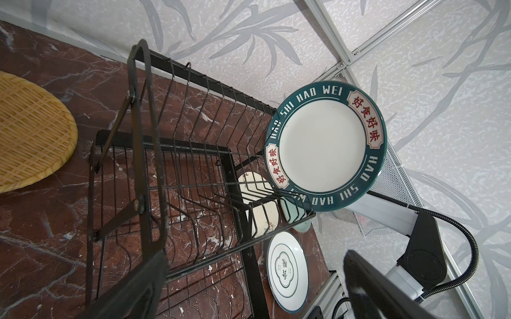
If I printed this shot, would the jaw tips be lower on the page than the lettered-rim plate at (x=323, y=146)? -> Yes.
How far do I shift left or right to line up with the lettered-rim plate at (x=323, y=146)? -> Roughly 11.7 cm to the right.
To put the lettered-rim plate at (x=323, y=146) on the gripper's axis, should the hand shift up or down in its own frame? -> It's down.
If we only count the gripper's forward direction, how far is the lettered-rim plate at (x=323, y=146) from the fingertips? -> Roughly 21.7 cm ahead of the tips.
